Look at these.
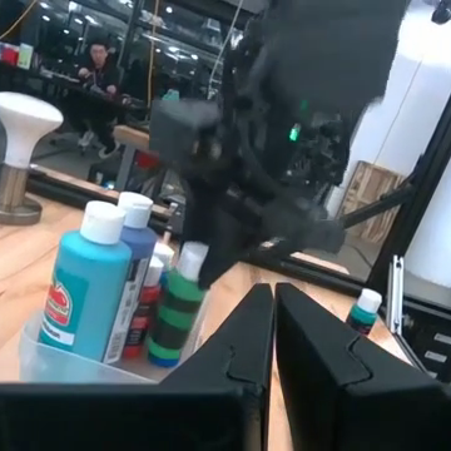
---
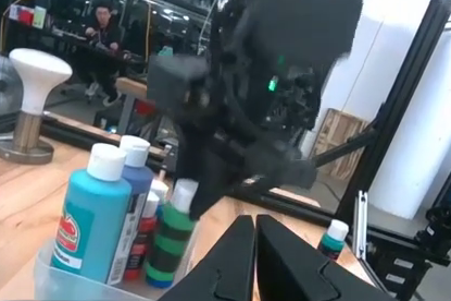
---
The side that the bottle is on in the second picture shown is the left.
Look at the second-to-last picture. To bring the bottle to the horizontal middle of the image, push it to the right.
